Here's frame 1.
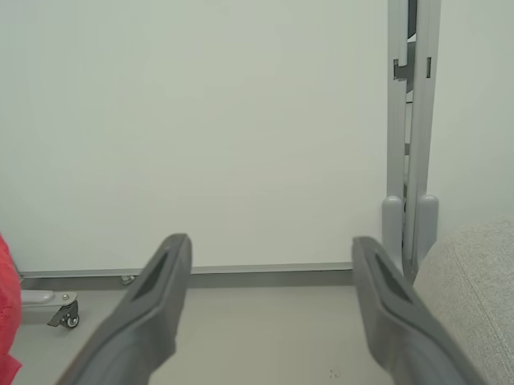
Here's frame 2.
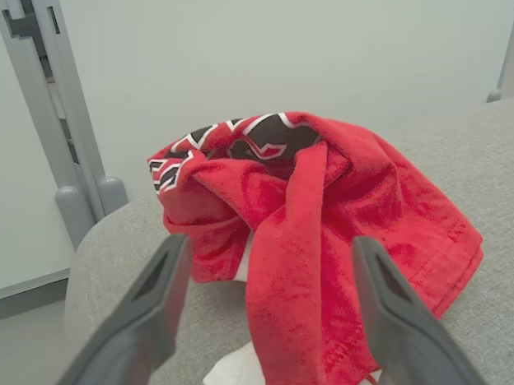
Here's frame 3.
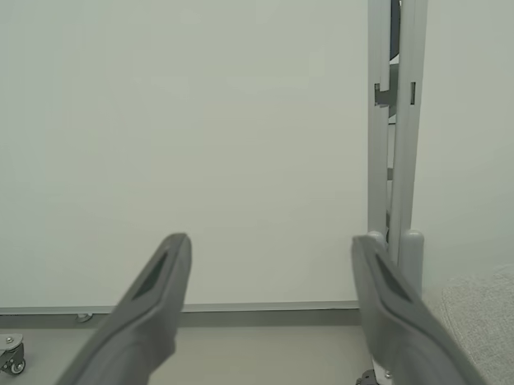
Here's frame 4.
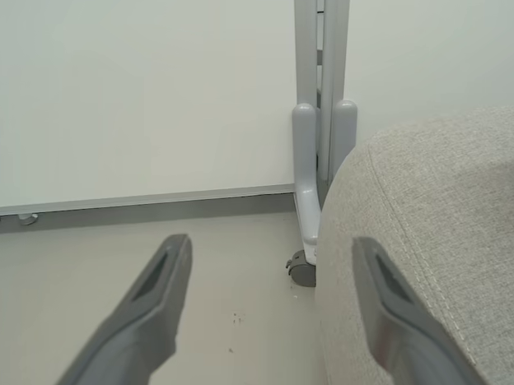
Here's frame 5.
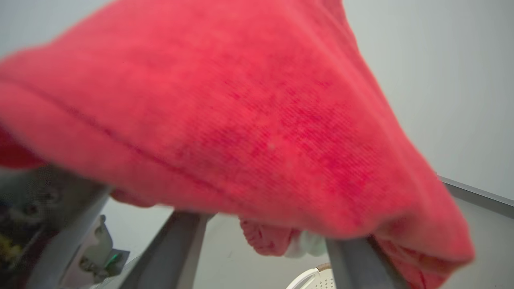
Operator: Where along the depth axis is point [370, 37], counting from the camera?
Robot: 60.1 centimetres
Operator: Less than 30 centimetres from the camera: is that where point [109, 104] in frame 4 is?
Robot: no
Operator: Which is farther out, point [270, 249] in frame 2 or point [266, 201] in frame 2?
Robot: point [266, 201] in frame 2
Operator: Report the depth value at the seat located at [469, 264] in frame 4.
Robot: 23.0 centimetres
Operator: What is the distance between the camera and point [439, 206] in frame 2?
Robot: 22.8 centimetres
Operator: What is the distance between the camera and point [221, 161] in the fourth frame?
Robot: 74.1 centimetres
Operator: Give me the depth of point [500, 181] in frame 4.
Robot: 27.0 centimetres
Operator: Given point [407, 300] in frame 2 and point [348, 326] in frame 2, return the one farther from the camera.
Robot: point [348, 326] in frame 2
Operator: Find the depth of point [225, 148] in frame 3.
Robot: 71.9 centimetres
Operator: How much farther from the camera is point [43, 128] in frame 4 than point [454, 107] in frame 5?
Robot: 17.5 centimetres
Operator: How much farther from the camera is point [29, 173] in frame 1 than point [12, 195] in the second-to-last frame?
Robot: 15.1 centimetres
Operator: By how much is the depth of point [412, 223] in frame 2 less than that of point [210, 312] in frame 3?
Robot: 71.4 centimetres
